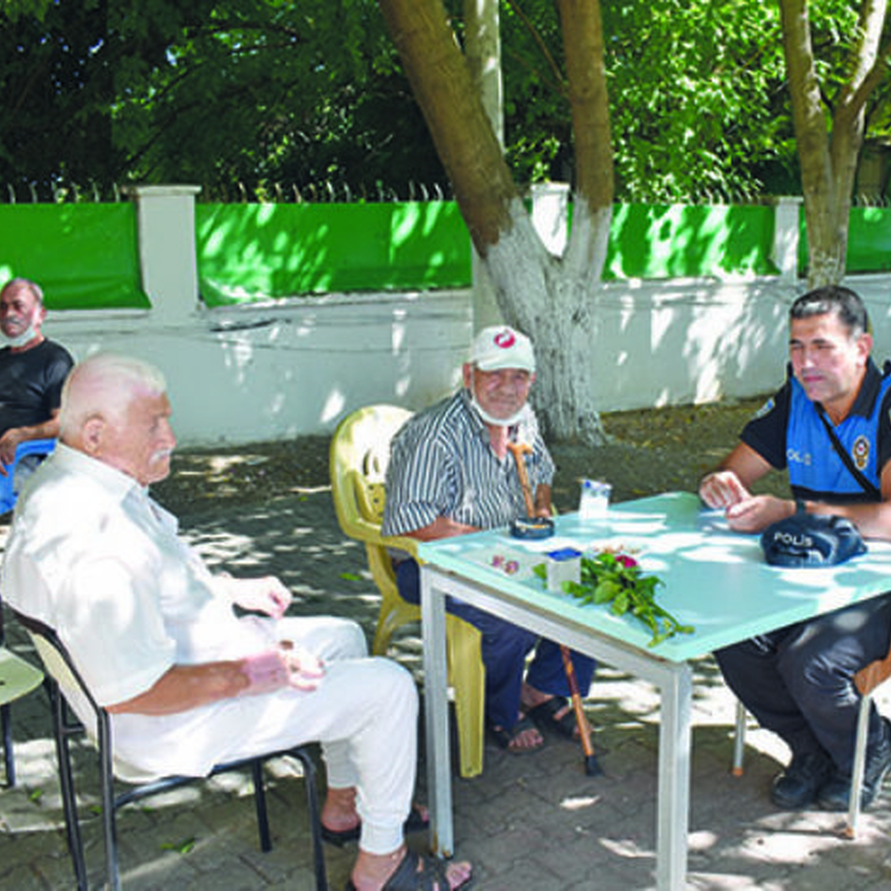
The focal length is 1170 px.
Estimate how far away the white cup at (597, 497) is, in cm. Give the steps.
Edges: (594, 479), (594, 519)
Real size ≈ 13.0 cm
Size in the image = 519 − 479 = 40 px
Distance from the camera = focal length × real size / size in the image = 1170 × 13.0 / 40 = 380.2 cm
